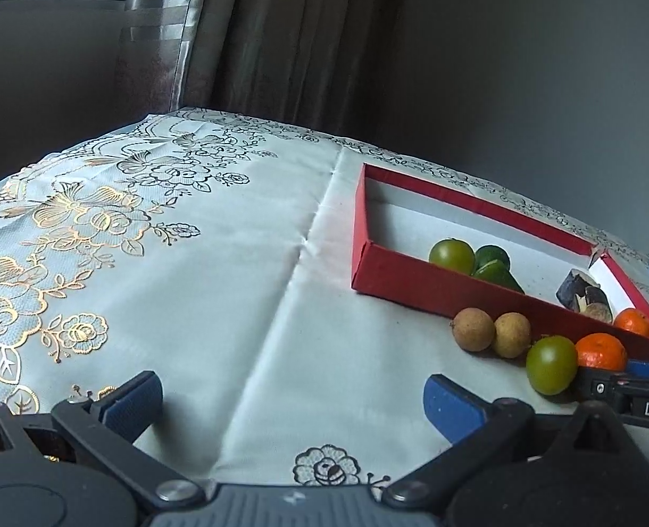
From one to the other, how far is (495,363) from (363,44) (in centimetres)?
113.8

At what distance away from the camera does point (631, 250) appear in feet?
2.055

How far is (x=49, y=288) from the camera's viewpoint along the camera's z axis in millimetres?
174

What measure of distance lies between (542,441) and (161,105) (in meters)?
0.739

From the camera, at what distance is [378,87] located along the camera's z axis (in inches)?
50.33

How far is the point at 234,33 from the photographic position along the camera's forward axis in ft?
2.130

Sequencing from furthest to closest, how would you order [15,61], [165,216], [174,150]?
[15,61] > [174,150] > [165,216]

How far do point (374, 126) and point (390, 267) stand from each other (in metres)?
1.210

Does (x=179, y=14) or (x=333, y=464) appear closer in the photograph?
(x=333, y=464)

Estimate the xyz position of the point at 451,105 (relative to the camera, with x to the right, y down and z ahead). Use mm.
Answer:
(422, -520, 1185)

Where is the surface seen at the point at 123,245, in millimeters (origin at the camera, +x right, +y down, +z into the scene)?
(-126, -12, 227)

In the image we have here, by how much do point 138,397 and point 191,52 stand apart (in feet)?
2.195

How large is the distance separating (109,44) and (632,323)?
0.903 meters

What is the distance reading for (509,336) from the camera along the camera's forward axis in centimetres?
21.5

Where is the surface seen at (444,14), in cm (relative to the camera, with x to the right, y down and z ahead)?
(41.3, -82.6, 108.4)

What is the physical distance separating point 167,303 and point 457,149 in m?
1.221

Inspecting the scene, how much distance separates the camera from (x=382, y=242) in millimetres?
316

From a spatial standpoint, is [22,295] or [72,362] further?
[22,295]

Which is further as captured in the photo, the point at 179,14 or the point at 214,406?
the point at 179,14

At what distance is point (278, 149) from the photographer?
0.482 meters

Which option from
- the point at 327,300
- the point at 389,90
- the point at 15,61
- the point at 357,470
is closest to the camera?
the point at 357,470

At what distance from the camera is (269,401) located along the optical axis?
0.157m

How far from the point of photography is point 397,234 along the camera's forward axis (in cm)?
33.7
